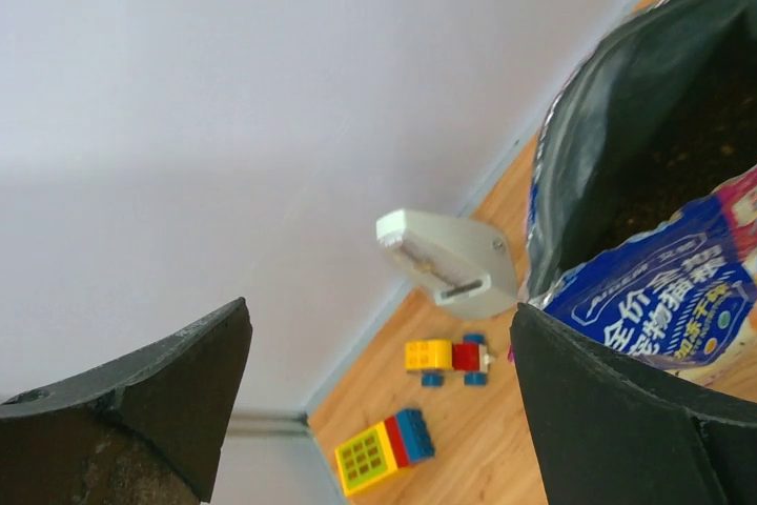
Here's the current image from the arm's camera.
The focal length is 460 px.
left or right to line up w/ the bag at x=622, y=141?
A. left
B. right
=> B
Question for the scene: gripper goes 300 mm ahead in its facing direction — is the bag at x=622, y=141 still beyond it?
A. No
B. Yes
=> A
